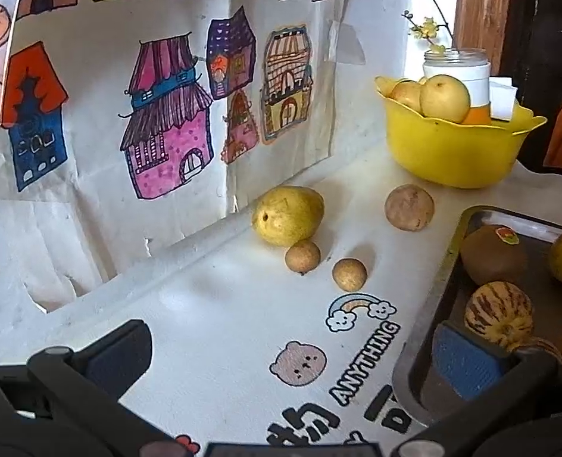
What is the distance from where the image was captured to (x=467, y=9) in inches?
20.88

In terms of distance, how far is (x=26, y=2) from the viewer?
0.17m

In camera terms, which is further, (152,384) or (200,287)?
(200,287)

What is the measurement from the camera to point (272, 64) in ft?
1.21

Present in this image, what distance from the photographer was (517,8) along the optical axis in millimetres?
631

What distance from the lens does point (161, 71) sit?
276 millimetres

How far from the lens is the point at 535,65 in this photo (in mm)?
699

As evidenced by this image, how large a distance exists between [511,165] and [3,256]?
1.730ft

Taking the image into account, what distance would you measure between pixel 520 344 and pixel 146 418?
0.25 metres

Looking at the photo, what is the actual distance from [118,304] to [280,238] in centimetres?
14.5

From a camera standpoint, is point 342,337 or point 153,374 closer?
point 153,374

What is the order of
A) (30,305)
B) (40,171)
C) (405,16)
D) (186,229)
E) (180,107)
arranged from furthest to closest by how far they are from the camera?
(405,16) > (186,229) > (180,107) > (30,305) > (40,171)

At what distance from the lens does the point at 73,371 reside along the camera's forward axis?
0.09 m

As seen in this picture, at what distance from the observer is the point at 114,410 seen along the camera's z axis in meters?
0.07

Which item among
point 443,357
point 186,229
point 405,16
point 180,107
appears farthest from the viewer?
point 405,16

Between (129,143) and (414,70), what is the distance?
481 millimetres

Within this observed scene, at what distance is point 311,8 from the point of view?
384mm

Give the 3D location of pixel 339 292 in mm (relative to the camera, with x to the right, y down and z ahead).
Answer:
(47, 51, 351)

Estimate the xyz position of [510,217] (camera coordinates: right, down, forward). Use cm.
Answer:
(25.0, -1.1, 43.6)

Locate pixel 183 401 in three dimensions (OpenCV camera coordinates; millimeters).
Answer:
(-60, 107, 253)

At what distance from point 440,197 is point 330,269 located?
0.645 ft

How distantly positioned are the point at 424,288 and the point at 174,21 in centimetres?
28.4

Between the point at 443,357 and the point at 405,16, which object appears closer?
the point at 443,357
